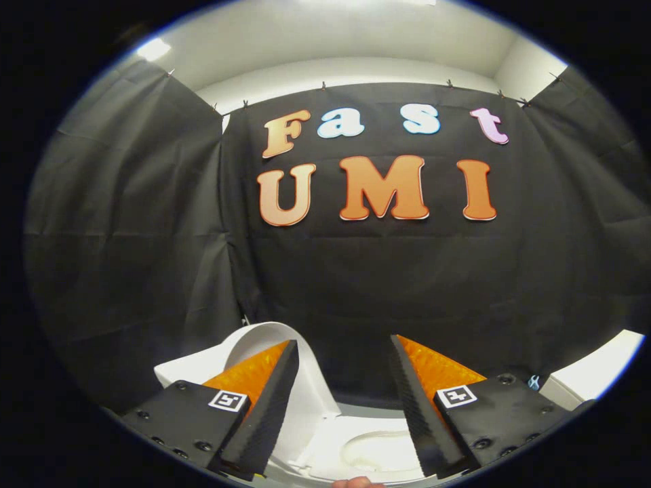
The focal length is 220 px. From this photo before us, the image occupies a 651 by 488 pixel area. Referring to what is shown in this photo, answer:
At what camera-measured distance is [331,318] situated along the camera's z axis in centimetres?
102.0

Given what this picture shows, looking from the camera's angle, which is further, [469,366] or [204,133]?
[204,133]

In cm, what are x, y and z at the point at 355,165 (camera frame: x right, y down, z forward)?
(14.2, -44.6, 103.0)

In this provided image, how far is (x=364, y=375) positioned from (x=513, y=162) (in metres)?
1.535

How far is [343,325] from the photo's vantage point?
99.6 centimetres

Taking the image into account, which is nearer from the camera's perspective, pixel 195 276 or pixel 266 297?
pixel 195 276

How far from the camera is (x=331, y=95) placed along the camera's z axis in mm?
1160

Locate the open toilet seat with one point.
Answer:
(371, 447)

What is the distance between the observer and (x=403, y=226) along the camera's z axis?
93.7 centimetres

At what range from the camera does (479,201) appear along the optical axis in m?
0.841

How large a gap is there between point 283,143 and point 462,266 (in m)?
1.234

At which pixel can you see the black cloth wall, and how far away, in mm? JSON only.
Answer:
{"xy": [378, 285], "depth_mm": 948}

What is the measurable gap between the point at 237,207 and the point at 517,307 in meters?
1.626

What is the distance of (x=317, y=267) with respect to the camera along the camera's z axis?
1049mm

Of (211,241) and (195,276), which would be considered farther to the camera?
(211,241)

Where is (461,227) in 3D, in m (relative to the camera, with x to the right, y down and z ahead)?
(0.604, -0.092, 0.859)

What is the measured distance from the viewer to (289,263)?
1102 millimetres

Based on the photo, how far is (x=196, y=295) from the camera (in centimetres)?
94.0

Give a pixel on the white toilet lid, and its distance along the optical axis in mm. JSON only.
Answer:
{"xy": [310, 379], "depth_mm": 535}

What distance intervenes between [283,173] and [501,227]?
3.830 ft
